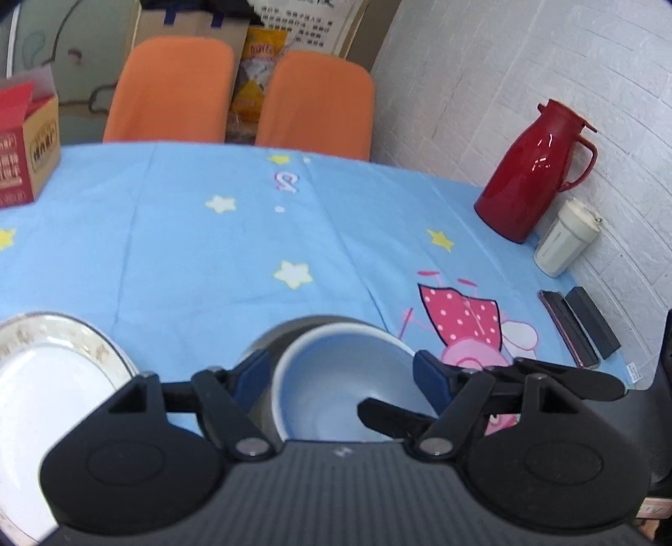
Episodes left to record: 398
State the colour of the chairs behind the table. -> The chairs are orange.
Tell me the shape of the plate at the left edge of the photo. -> The plate is round.
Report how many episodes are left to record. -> 398 episodes
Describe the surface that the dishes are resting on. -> The dishes are on a table covered with a light blue cloth patterned with stars and a cartoon character.
the depth at the white bowl at (x=294, y=357) in millimeters? -> 189mm.
So how far is the blue tablecloth at (x=177, y=252) from the white bowl at (x=294, y=357) in millimeters? -> 173mm.
does the camera sit more than 170mm from the blue tablecloth at (x=177, y=252) -> Yep.
Determine whether the red jug at (x=529, y=172) is positioned farther from the camera than the blue bowl at (x=349, y=378). -> Yep.
